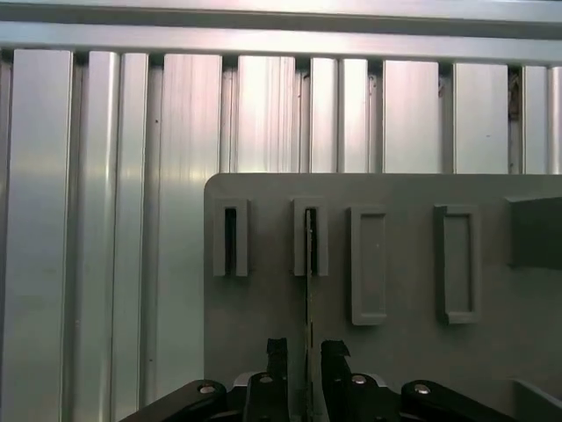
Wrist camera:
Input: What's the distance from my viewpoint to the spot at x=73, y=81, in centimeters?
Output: 18.6 centimeters
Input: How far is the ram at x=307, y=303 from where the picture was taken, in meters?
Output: 0.167 meters
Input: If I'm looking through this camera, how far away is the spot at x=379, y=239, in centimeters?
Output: 17.1 centimeters
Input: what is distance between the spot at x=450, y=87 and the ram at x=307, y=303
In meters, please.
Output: 0.143 meters
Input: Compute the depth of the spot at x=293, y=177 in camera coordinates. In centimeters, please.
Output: 18.0 centimeters
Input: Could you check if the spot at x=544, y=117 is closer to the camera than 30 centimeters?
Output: yes
